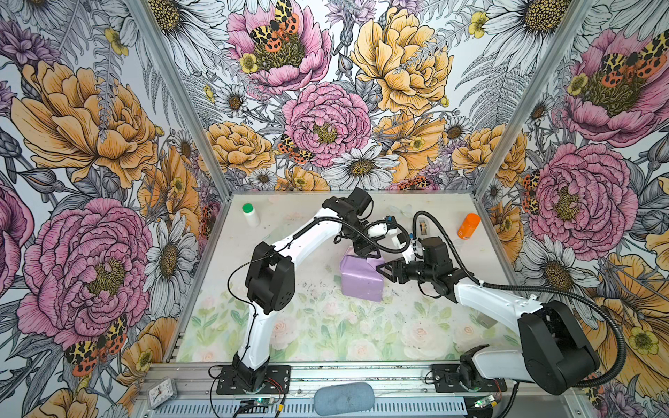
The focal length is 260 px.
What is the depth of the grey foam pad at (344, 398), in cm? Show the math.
Edge pixels: (313, 402), (374, 394)
Actual size ≈ 16.2 cm
Size in the image = √((374 − 313)² + (402 − 394)²) = 62 px
Distance from the camera = focal length × actual size / size in the image = 260 × 16.2 / 62 = 67.9 cm
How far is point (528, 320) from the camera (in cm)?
44.5
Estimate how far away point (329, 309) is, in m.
0.892
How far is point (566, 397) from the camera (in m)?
0.728
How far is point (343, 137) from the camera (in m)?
1.068
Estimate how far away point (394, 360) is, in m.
0.789
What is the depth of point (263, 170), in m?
1.195
